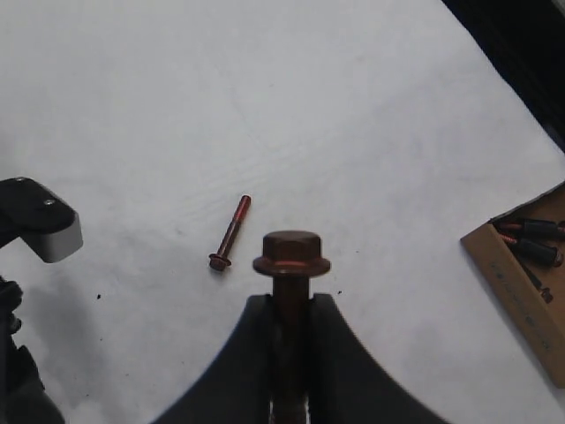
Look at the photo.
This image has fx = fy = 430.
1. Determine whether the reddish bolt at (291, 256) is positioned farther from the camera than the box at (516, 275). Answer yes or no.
no
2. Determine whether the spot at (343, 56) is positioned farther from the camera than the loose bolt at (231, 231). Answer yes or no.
yes
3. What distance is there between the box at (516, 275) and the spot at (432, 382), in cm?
11.6 cm
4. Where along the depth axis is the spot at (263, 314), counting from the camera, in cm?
9.5 cm
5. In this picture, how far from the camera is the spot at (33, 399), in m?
0.204 m
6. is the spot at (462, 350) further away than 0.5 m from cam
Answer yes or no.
no
